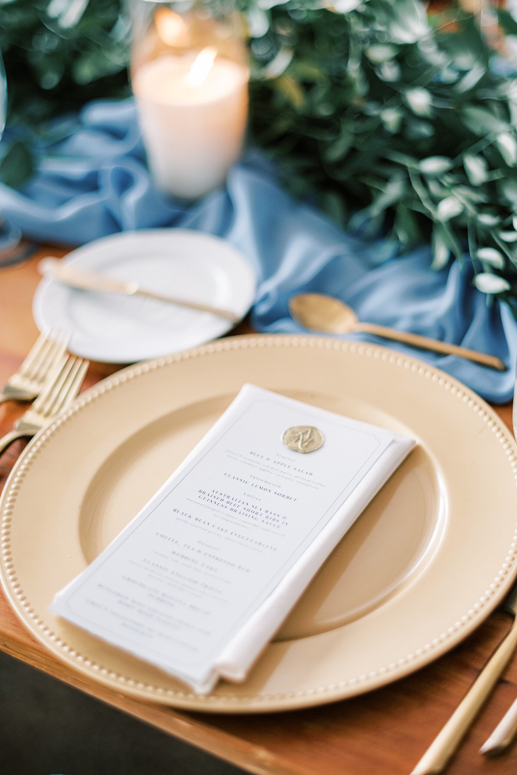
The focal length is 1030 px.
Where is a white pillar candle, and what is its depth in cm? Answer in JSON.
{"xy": [191, 119], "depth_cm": 85.9}
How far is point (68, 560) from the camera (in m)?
0.604
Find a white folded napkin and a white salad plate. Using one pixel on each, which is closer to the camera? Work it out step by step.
White folded napkin: at (234, 528), depth ≈ 60.3 cm
White salad plate: at (144, 315), depth ≈ 79.2 cm
Depths: 60.3 < 79.2
Closer: white folded napkin
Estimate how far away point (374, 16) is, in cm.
84.2
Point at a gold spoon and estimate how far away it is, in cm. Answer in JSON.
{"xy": [348, 322], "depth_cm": 77.9}
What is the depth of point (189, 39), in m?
0.858
